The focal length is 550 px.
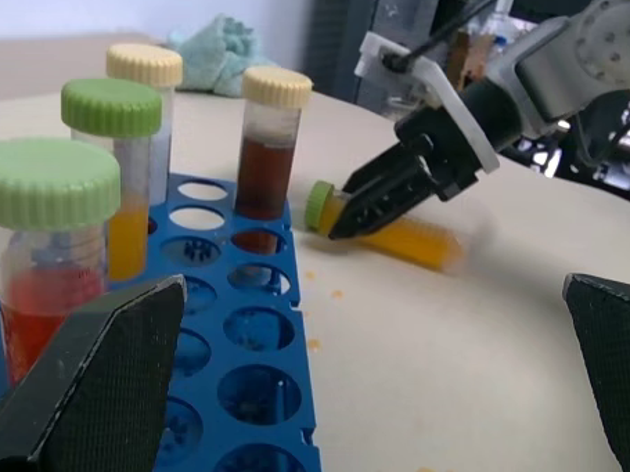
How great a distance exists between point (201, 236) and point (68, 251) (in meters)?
0.128

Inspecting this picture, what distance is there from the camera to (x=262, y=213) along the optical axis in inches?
11.48

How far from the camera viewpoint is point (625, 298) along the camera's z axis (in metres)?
0.081

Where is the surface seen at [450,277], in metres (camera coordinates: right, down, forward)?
(0.092, 0.028, 0.365)

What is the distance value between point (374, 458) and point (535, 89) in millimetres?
247

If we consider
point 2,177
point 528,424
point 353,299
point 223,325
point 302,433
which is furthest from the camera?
point 353,299

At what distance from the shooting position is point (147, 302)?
0.278ft

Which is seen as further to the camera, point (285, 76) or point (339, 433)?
point (285, 76)

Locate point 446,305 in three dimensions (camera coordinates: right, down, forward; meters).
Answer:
(0.081, 0.043, 0.333)

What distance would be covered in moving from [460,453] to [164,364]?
0.182 m

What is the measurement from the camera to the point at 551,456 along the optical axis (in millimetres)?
239

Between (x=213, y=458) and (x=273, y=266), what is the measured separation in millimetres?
113

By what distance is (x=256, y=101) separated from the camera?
0.265 metres

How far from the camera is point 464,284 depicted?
14.14 inches

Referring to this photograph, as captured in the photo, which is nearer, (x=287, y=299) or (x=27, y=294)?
(x=27, y=294)

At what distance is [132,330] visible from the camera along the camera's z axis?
0.078 meters

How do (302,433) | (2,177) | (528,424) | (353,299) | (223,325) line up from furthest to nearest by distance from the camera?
(353,299)
(528,424)
(223,325)
(302,433)
(2,177)

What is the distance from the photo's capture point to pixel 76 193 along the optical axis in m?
0.133

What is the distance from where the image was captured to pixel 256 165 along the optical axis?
28.0 centimetres

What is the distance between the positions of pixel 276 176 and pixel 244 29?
0.457 m

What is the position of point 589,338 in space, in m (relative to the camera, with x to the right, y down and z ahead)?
(0.047, 0.018, 0.091)

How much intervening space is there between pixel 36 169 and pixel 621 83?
31.7 centimetres

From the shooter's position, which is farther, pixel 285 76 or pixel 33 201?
pixel 285 76
